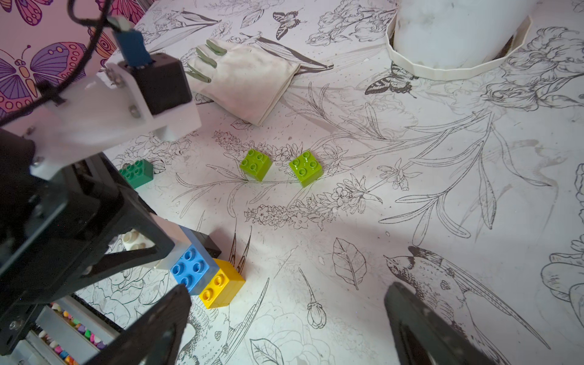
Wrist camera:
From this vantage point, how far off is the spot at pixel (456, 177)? Around 224 mm.
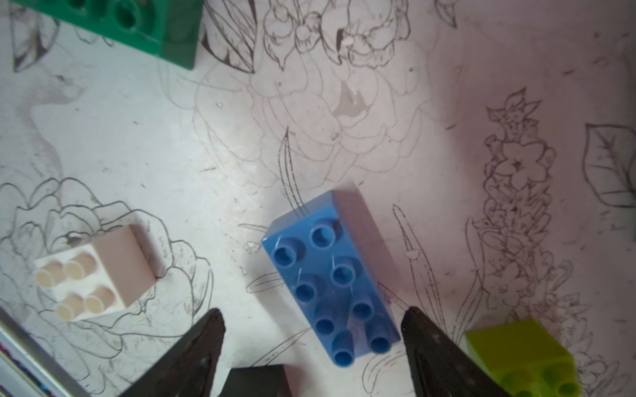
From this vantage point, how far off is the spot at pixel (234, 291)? Around 116 mm.
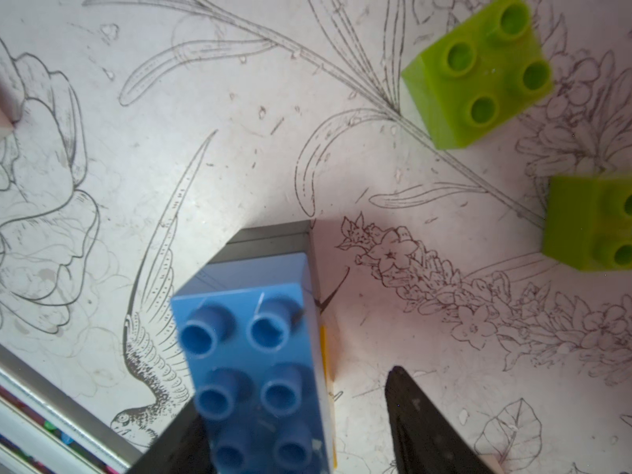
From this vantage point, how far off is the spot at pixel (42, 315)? Around 130 mm.
